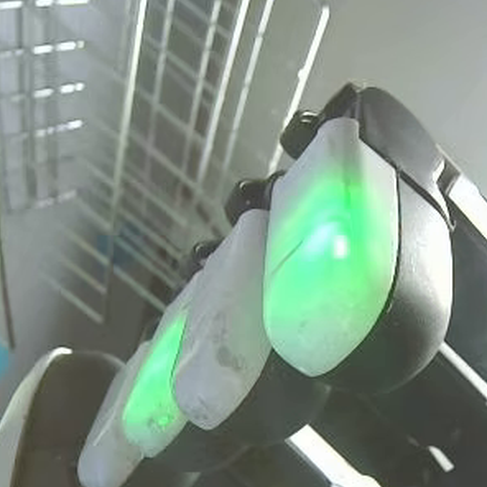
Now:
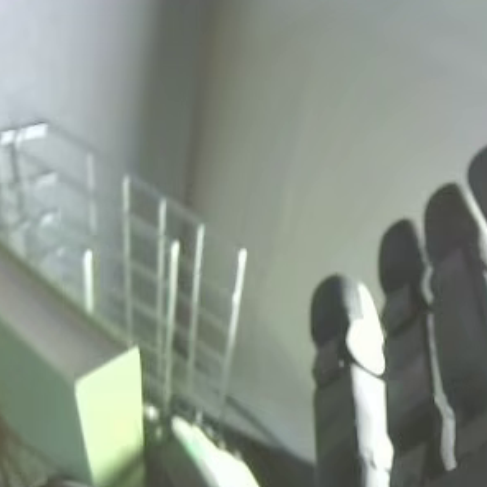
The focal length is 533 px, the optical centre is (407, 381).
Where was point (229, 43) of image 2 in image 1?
out of view
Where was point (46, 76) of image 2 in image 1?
out of view
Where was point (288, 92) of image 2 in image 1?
out of view
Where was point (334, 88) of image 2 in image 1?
out of view
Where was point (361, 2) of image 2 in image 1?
out of view
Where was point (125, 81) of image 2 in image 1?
out of view
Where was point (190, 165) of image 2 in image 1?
out of view
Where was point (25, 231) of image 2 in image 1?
out of view
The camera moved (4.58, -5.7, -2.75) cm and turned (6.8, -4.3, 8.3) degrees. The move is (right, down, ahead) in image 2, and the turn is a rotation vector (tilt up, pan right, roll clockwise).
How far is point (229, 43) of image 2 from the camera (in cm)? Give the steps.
Same point in image 1: out of view, so can't triangulate
Estimated depth ~ 36.5 cm
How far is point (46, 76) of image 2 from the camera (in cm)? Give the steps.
Same point in image 1: out of view, so can't triangulate
Estimated depth ~ 28.0 cm
